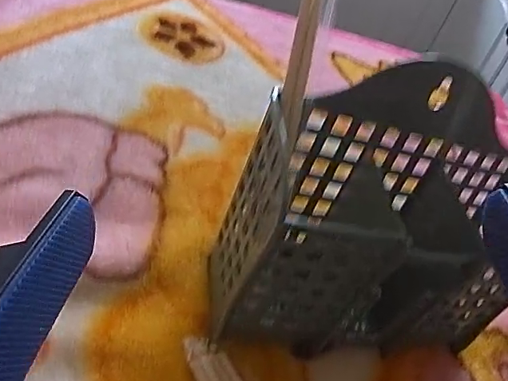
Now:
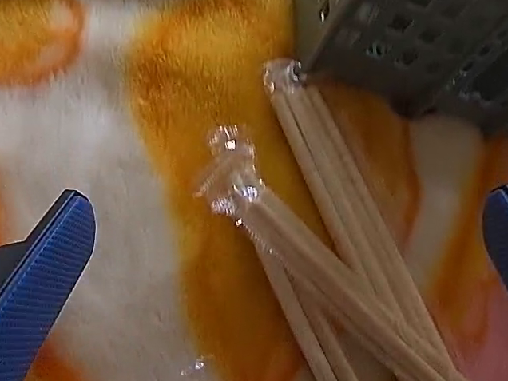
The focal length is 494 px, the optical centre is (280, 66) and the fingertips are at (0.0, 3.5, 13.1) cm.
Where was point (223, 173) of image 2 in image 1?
out of view
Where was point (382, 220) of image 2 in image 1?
out of view
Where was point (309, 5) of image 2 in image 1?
[218, 282]
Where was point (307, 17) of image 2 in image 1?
[217, 292]
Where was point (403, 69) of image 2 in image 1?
[293, 328]
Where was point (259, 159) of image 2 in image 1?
out of view
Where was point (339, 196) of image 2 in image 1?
out of view
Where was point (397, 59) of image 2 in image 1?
[287, 322]
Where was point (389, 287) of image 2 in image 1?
out of view
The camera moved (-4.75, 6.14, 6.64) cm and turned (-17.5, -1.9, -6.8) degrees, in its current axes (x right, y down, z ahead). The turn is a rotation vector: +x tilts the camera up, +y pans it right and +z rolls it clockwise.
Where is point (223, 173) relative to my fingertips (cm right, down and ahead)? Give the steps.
Same point in image 1: out of view, so can't triangulate
Estimated depth ≈ 15.4 cm
Right of the camera = (x - centre x) · depth / focal length = (223 - 280) · 15.4 / 494 = -1.8 cm
Down from the camera = (y - centre y) · depth / focal length = (173 - 66) · 15.4 / 494 = 3.3 cm
Offset = (right, down, depth) - fingertips = (-1.8, 3.3, 15.4) - (0.0, 3.5, 13.1) = (-1.8, -0.2, 2.3) cm
Between the fingers? no
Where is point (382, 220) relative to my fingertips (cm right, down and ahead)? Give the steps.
Same point in image 1: out of view, so can't triangulate
Estimated depth ≈ 17.1 cm
Right of the camera ≈ 3.7 cm
Down from the camera ≈ 5.6 cm
Offset = (right, down, depth) - fingertips = (3.7, 5.6, 17.1) - (0.0, 3.5, 13.1) = (3.7, 2.1, 4.0) cm
Between the fingers? no
